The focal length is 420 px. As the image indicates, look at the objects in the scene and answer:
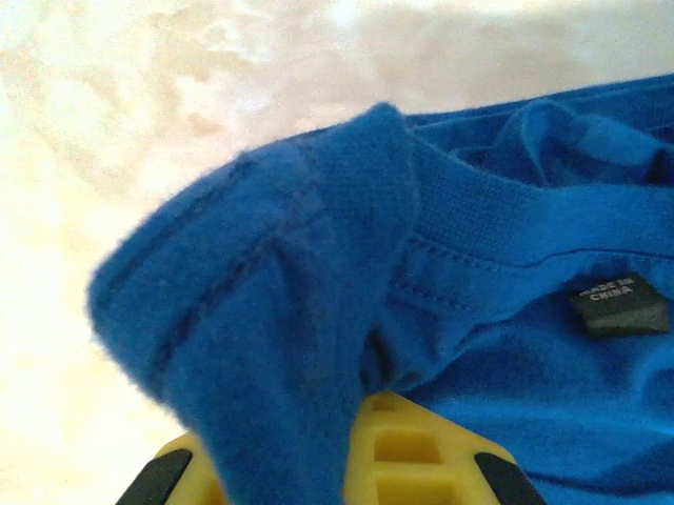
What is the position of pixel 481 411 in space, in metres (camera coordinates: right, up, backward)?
(0.036, -0.037, -0.098)

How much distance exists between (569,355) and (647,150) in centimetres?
5.3

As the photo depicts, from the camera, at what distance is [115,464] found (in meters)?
0.164

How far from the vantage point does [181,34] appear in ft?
0.450

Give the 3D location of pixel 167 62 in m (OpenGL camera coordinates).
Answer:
(-0.055, 0.066, -0.139)

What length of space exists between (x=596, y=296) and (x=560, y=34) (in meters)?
0.078

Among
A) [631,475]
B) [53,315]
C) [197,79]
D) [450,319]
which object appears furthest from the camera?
[53,315]

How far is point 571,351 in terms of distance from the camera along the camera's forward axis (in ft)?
0.333

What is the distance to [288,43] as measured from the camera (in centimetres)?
13.3

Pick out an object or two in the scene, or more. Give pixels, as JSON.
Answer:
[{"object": "t-shirt", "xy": [263, 315]}]

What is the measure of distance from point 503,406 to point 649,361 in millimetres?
37

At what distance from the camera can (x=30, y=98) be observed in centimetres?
14.9

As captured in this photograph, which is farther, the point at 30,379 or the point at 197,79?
the point at 30,379

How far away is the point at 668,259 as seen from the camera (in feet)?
0.324

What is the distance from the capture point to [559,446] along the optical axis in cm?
10.6

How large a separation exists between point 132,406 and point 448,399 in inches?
4.89

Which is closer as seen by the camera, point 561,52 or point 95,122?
point 561,52

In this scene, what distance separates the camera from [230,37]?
13.5 cm
